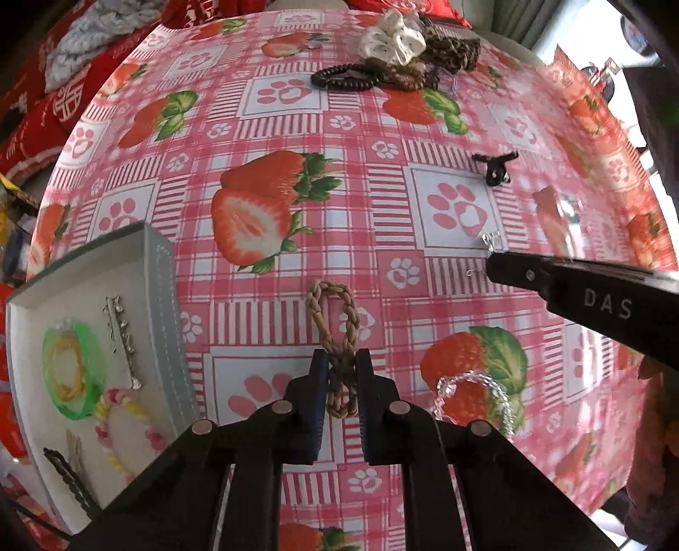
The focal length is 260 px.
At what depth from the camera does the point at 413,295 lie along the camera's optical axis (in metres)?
0.148

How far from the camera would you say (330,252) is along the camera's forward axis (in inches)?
5.86

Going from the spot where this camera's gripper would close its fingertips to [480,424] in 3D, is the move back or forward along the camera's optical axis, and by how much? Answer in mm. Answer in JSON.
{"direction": "back", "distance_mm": 67}

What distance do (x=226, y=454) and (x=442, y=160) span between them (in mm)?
218

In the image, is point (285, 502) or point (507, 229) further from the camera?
point (507, 229)

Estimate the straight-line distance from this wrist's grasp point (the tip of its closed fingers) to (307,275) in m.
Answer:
0.049

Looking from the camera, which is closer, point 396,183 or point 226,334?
point 226,334

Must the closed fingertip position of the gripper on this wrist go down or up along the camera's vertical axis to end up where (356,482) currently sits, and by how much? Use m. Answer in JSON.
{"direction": "down", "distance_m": 0.077}

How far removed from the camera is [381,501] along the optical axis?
0.119 m

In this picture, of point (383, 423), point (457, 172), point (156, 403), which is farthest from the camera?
point (457, 172)

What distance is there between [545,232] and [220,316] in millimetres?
254

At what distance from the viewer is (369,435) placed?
2.70 inches

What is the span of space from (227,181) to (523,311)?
22.5 cm

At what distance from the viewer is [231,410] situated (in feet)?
0.408

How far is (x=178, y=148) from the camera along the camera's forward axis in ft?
0.514

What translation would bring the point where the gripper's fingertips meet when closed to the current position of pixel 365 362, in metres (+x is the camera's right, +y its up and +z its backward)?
(0.010, 0.005, 0.026)

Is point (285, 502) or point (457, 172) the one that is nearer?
point (285, 502)

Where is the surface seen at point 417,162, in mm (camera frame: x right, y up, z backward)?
(55, 94, -171)

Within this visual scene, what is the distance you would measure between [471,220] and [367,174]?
0.079m

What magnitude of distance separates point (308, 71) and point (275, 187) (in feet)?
0.493

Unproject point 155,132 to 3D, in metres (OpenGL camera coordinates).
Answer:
(-0.169, 0.142, -0.159)

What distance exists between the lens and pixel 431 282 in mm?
151

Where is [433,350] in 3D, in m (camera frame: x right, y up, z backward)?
(0.053, -0.035, -0.142)

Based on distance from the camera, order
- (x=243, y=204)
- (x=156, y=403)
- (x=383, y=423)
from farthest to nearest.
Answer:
(x=243, y=204)
(x=156, y=403)
(x=383, y=423)

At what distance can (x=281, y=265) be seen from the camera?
0.474 ft

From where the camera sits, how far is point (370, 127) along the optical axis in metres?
0.175

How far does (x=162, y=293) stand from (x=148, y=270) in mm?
17
